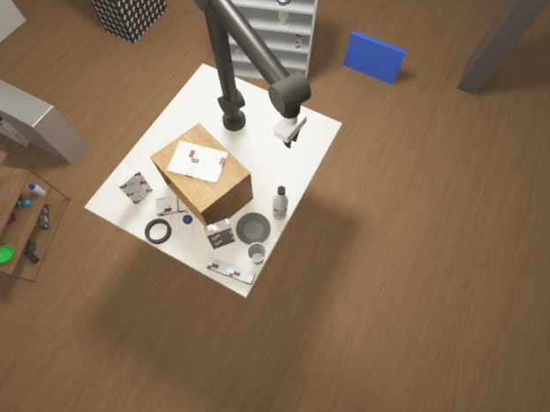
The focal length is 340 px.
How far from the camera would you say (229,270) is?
1.274 meters

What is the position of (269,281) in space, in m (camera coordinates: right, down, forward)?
(-0.034, 0.436, 1.959)

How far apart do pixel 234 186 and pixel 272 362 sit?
3.540ft

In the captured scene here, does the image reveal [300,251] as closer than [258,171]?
No

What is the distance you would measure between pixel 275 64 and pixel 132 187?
0.742 meters

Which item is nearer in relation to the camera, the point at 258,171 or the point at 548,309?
the point at 258,171

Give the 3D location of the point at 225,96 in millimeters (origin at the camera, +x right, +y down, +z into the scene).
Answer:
(-203, -448, 1390)

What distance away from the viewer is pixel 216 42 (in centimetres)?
115.9

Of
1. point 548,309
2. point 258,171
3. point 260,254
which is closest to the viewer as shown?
point 260,254

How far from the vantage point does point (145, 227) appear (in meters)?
1.347

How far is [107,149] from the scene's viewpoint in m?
2.291

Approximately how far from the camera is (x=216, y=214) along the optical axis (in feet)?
4.174

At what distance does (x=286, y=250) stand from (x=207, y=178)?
963mm

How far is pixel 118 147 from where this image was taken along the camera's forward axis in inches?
90.48

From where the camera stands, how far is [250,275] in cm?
126.9

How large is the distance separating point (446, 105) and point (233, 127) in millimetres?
1772

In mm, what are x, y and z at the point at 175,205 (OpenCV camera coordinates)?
(-406, -3, 1383)

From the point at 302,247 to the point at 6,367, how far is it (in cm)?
169.3

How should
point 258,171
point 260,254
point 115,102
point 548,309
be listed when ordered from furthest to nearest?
point 115,102
point 548,309
point 258,171
point 260,254

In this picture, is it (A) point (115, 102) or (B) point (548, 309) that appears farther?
(A) point (115, 102)

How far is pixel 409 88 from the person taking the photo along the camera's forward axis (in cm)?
254.3

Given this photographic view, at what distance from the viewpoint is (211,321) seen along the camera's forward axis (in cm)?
186.7

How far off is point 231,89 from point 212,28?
0.893 ft
